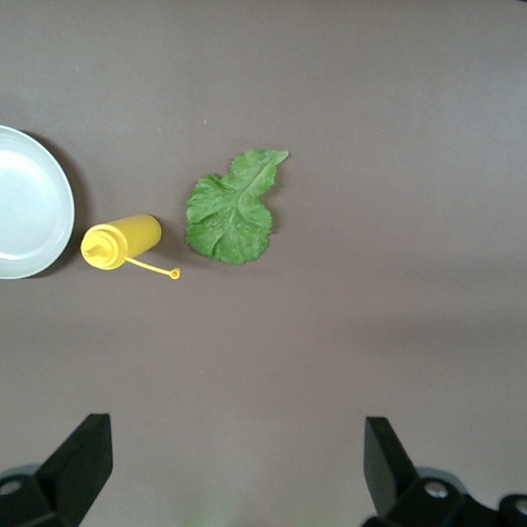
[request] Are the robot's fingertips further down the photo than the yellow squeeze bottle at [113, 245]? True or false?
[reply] True.
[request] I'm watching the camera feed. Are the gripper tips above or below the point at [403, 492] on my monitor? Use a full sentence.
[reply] In the picture, the gripper tips are above the point at [403, 492].
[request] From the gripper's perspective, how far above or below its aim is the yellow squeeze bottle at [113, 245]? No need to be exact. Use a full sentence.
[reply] In the gripper frame, the vertical correction needed to align with the yellow squeeze bottle at [113, 245] is 5 cm up.
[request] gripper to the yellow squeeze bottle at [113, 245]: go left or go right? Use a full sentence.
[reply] From the hand's current position, the yellow squeeze bottle at [113, 245] is to the left.
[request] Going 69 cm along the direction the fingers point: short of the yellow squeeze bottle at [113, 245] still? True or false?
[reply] false
